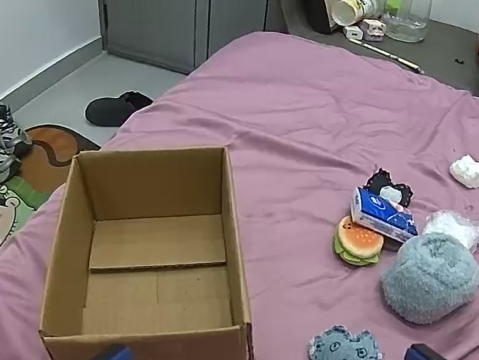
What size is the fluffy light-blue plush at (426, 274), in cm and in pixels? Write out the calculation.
Physical size ≈ 7.6 cm
Endpoints: (407, 241), (449, 312)
Apparent size = sqrt((449 - 407)^2 + (312 - 241)^2) = 82 px
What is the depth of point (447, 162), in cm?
59.3
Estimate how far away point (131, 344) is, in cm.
30.2
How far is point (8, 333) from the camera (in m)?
0.372
